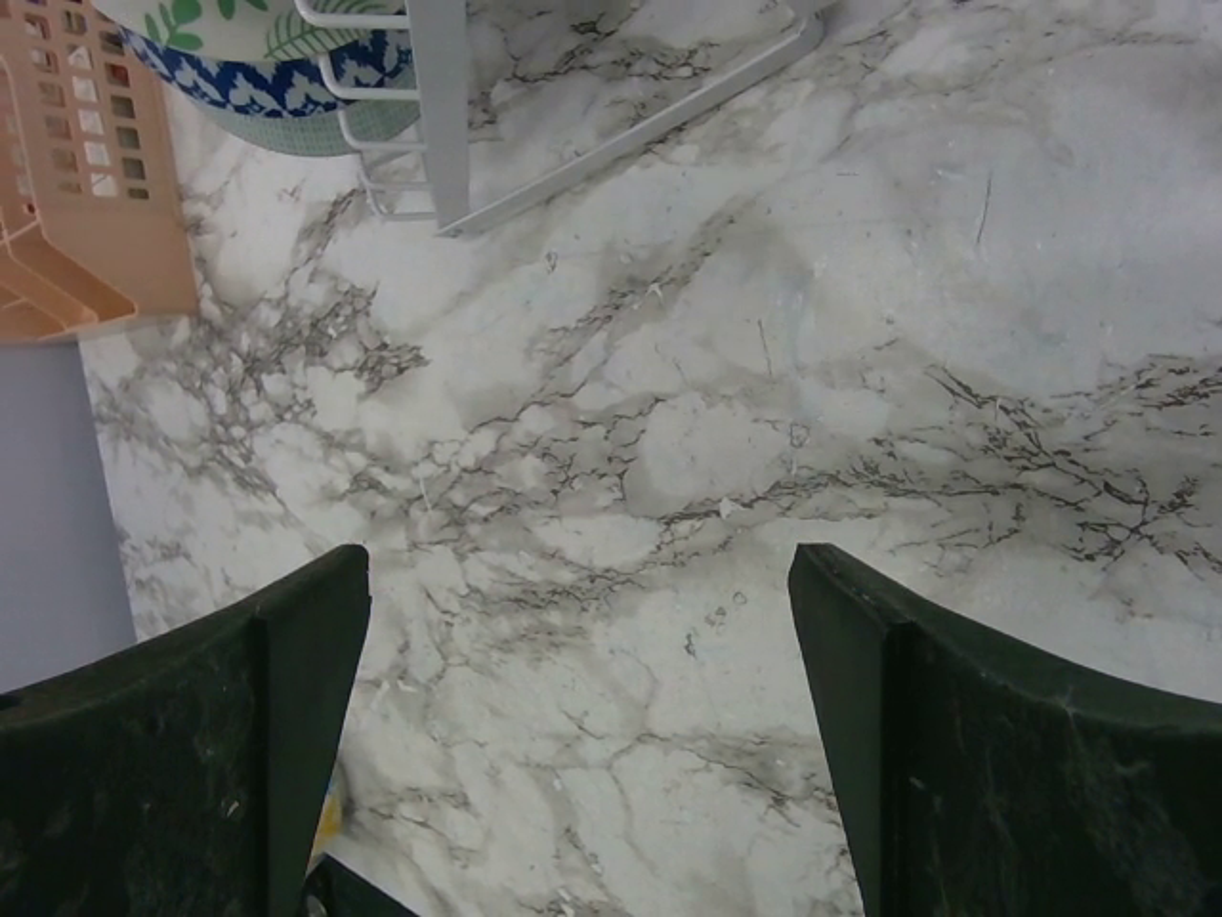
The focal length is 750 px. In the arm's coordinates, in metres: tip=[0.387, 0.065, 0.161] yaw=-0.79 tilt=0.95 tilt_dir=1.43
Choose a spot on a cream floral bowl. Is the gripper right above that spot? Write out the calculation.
Cream floral bowl: at (249, 39)
Going straight down, the gripper lands at: (860, 457)
Error right in the image ~ -0.122 m
Error up in the image ~ 0.124 m
Image right, in the arm's axes = (cos(yaw), sin(yaw)) = (cos(-0.79), sin(-0.79)) = (0.704, -0.710)
Image up, in the arm's axes = (-sin(yaw), cos(yaw)) = (0.710, 0.704)
Move = error right * image right + error up * image up = -0.122 * (0.704, -0.710) + 0.124 * (0.710, 0.704) = (0.002, 0.174) m
Goal = tip + move = (0.387, 0.065) + (0.002, 0.174) = (0.389, 0.239) m
Length of the move = sqrt(0.002**2 + 0.174**2) = 0.174 m
Lined up (within 0.02 m)? 0.174 >= 0.02, so no
